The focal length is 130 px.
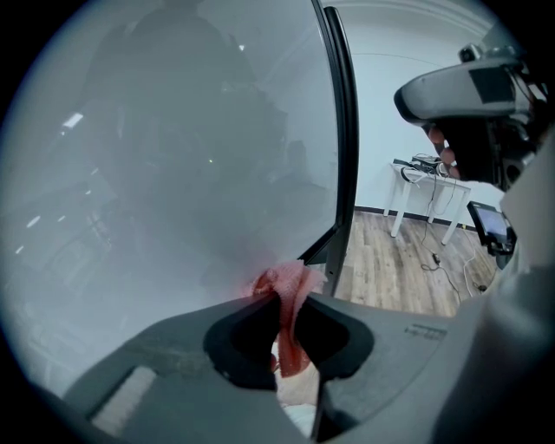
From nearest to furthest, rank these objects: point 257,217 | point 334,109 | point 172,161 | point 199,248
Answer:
point 172,161
point 199,248
point 257,217
point 334,109

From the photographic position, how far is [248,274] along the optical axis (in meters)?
0.103

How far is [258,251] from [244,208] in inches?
1.52

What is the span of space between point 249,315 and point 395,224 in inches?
71.55

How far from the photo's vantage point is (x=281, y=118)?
7.9 cm

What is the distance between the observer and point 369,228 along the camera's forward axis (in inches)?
56.39

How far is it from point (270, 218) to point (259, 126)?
0.216ft

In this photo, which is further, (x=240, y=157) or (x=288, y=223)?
(x=288, y=223)

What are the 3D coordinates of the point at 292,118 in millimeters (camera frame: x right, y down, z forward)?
(9, -84, 85)

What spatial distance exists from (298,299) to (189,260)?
7.7 cm

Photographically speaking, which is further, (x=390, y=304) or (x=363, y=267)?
(x=363, y=267)

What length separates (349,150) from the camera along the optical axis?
14.4 cm

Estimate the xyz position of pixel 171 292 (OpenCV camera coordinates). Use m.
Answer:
(-0.068, 0.042, 0.062)

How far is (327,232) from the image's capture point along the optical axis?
0.584 ft

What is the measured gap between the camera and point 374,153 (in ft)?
4.387

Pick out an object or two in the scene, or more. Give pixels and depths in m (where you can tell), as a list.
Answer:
- white table (445,180)
- cloth (285,291): 0.092 m

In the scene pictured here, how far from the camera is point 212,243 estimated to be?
7.5 centimetres

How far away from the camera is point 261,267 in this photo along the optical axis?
11.3 centimetres
